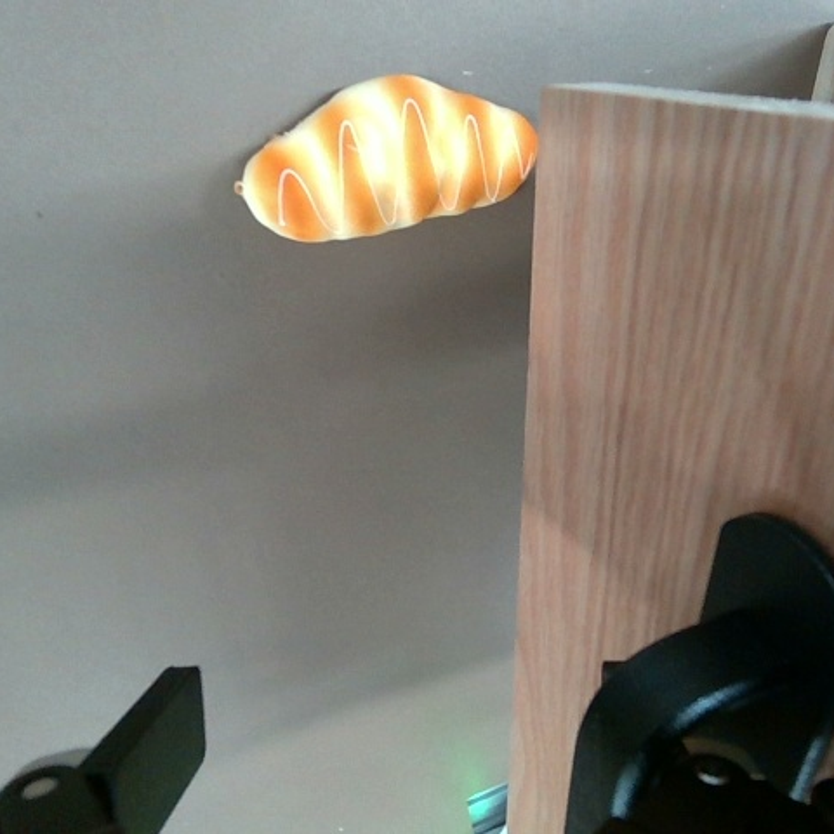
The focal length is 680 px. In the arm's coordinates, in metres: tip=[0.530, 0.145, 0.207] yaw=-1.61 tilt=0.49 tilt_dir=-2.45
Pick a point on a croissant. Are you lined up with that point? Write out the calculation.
Croissant: pixel (390, 157)
Where the gripper would land: (278, 334)
Offset right in the image ≈ 0.052 m
Offset up in the image ≈ 0.085 m
Image right, in the arm's axes = (cos(yaw), sin(yaw)) = (cos(-1.61), sin(-1.61)) = (-0.039, -0.999)
Image up, in the arm's axes = (-sin(yaw), cos(yaw)) = (0.999, -0.039)
Move = offset right × image right + offset up × image up = 0.052 × (-0.039, -0.999) + 0.085 × (0.999, -0.039) = (0.083, -0.055) m
Goal = tip + move = (0.530, 0.145) + (0.083, -0.055) = (0.613, 0.090) m
Length of the move = √(0.083² + (-0.055)²) = 0.100 m
Lined up (within 0.02 m)? 0.100 ≥ 0.02, so no
